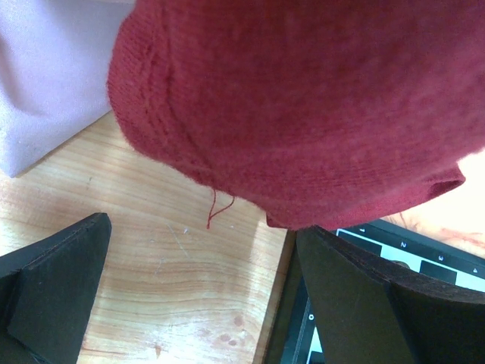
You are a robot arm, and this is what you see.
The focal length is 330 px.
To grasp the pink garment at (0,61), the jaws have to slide left.
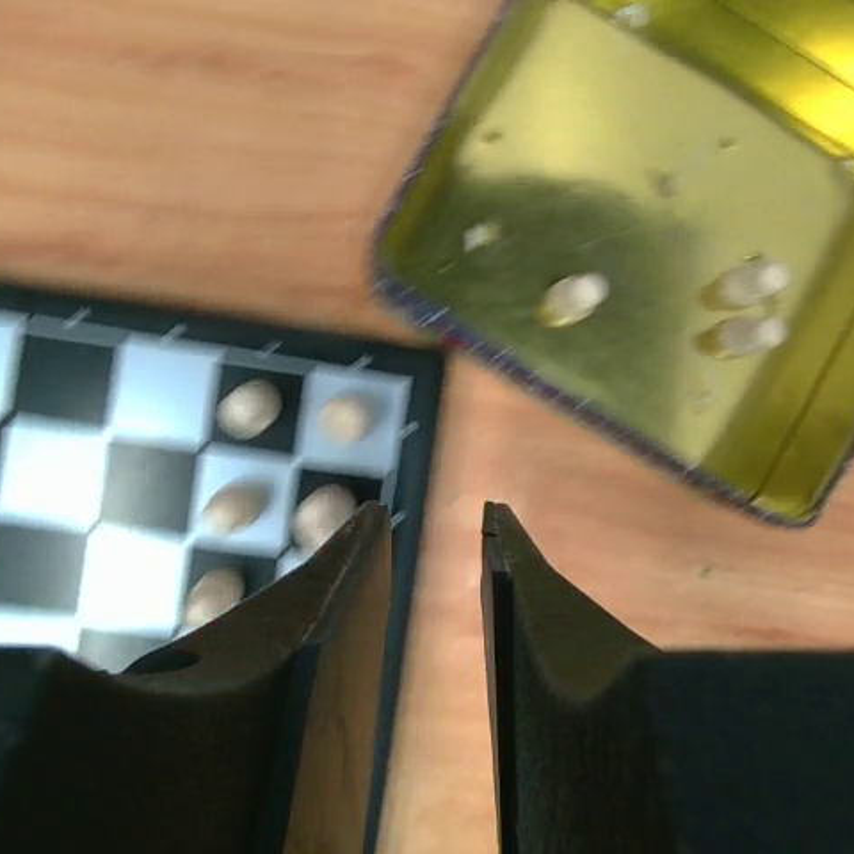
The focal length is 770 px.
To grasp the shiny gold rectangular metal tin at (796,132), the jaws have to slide right.
